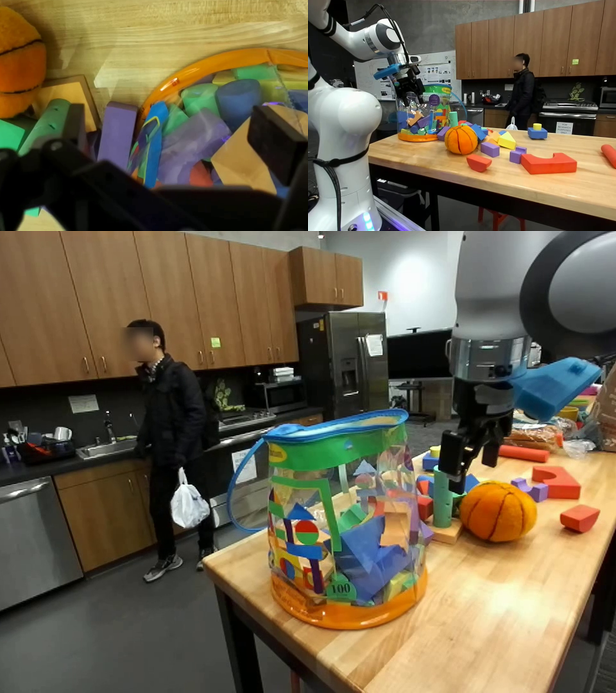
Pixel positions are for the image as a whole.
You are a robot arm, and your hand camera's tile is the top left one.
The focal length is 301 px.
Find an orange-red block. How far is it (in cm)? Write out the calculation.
Location: (199, 174)
Endpoints: (189, 174), (210, 174)
Size in the image = 210 - 189 = 21 px
Physical size ≈ 1.9 cm
Distance = focal length × physical size / size in the image = 301 × 1.9 / 21 = 27.2 cm
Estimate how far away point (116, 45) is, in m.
0.36
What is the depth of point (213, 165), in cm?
26.9
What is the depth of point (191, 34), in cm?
33.5
